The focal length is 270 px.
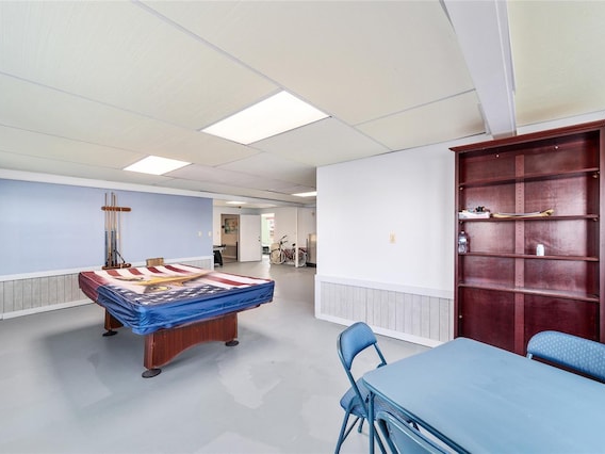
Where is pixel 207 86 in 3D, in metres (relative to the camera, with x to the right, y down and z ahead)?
(-0.66, -0.97, 1.86)

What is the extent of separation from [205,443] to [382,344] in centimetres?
219

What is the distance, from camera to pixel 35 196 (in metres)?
4.54

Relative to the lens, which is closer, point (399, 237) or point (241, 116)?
point (241, 116)

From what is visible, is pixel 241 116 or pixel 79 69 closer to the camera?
pixel 79 69

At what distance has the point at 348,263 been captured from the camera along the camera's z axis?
155 inches

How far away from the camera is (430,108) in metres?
2.22

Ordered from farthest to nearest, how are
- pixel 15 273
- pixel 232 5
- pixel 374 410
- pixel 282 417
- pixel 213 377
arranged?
pixel 15 273, pixel 213 377, pixel 282 417, pixel 374 410, pixel 232 5

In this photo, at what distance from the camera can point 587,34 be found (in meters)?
1.40

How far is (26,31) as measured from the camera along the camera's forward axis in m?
1.35

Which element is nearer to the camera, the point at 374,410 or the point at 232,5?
the point at 232,5

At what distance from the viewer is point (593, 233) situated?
230 centimetres

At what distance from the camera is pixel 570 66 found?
1.68 m

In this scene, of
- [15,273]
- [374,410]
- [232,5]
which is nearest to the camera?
[232,5]

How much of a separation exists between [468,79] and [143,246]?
6.24m

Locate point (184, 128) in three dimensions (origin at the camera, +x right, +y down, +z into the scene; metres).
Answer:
(-1.14, -0.95, 2.60)

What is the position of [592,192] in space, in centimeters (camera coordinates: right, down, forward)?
(248, -30, 229)

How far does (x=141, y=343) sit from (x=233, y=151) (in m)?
2.66

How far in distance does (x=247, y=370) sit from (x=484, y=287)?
2534 millimetres

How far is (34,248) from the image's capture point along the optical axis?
4.53 metres

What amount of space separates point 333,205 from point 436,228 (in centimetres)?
148

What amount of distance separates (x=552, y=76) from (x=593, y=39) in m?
0.35

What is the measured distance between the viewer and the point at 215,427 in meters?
1.92
